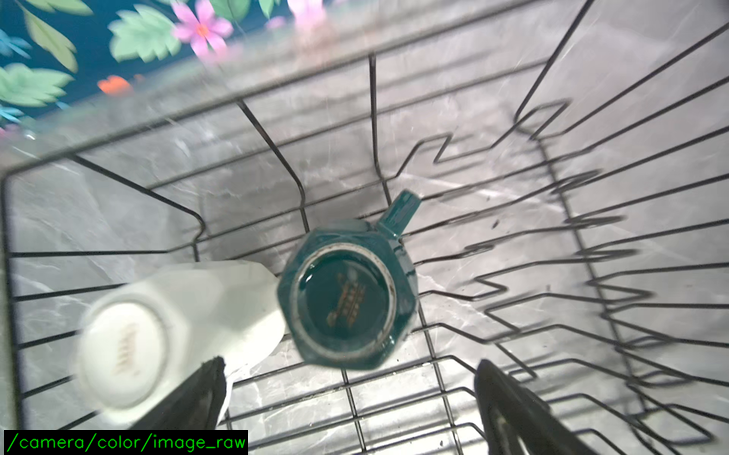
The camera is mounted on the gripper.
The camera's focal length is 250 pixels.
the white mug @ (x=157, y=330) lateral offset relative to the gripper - left 8.7 centimeters
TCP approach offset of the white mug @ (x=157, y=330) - 2.4 centimeters
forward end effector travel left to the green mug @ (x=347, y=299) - 2.5 centimeters
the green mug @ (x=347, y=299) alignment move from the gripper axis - left 0.0 centimeters, up 1.3 centimeters
